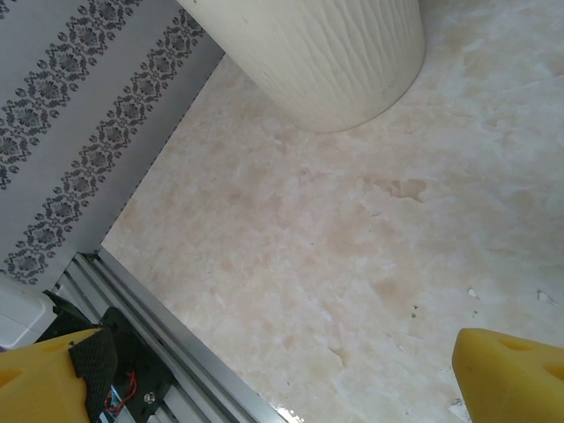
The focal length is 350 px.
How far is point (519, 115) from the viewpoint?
354mm

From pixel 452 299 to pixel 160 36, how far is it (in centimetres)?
71.5

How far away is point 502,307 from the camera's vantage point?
0.958 feet

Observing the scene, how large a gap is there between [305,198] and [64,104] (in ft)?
1.61

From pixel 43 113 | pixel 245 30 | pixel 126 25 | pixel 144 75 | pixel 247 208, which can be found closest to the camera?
pixel 245 30

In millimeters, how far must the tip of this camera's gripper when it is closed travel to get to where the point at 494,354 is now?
50

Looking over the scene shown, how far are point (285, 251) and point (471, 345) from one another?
354 mm

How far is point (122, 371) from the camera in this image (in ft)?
1.52

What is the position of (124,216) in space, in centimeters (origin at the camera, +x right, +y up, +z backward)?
(-30.8, -0.2, -67.5)

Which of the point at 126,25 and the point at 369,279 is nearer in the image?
the point at 369,279

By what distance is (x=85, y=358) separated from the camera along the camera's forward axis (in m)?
0.08

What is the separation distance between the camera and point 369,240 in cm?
38.3

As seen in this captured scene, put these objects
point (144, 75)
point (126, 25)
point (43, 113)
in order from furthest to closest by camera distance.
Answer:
1. point (144, 75)
2. point (126, 25)
3. point (43, 113)

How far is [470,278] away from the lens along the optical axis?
314 millimetres

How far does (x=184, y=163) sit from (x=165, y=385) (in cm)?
37.6

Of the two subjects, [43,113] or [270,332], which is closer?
[270,332]

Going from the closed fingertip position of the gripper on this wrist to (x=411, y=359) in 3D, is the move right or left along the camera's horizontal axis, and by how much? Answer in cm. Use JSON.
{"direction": "right", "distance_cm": 11.6}

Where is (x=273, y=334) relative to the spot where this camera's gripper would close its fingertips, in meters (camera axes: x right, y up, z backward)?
(-0.010, -0.101, -0.302)

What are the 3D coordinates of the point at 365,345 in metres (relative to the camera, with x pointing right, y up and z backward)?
(0.081, -0.127, -0.338)

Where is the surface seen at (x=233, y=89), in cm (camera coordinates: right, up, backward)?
(-9.3, 24.1, -66.4)

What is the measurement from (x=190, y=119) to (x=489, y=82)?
52.7 cm

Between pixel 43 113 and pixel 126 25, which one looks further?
pixel 126 25

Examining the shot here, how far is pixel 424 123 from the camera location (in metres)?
0.41

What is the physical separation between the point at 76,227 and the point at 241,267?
43.6 centimetres

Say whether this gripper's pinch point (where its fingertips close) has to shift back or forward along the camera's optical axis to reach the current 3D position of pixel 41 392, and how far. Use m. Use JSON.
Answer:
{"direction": "back", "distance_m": 0.026}

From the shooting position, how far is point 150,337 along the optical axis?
49.8 centimetres

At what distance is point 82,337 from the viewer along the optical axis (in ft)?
0.27
